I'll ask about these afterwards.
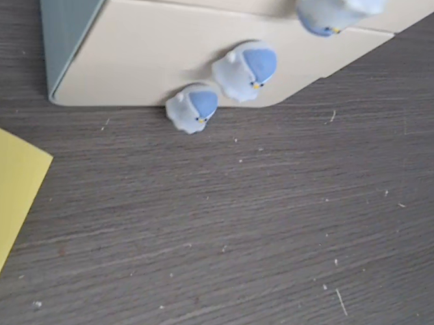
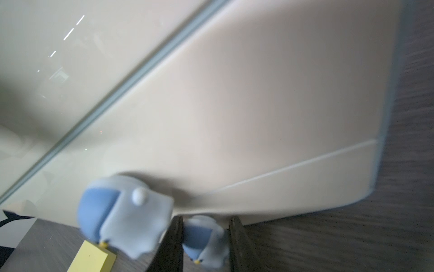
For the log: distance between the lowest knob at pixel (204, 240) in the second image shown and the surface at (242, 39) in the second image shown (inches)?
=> 3.4
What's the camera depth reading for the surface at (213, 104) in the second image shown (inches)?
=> 1.7
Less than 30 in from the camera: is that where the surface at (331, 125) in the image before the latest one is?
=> Yes
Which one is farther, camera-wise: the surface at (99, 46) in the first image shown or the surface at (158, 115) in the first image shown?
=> surface at (158, 115) in the first image shown
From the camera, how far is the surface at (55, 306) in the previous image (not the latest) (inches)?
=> 8.7
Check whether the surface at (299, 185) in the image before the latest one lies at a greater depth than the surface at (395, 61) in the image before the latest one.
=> No
